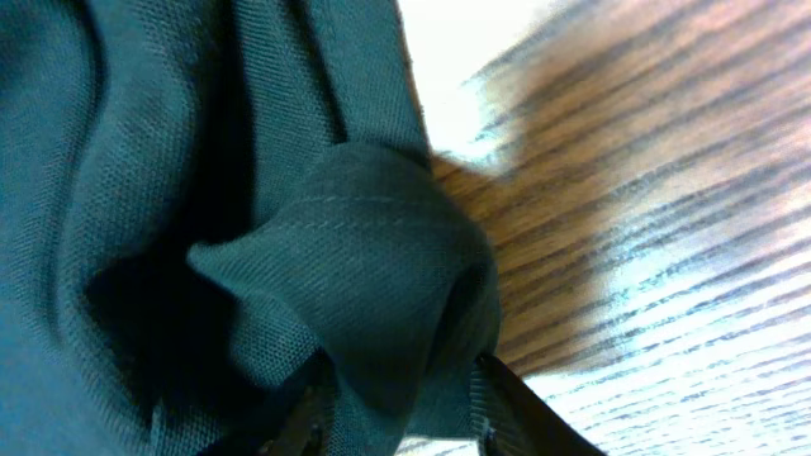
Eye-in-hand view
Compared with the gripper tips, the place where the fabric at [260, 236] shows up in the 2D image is higher.
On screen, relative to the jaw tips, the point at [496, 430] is lower.
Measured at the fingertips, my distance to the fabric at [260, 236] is 0.05 metres.
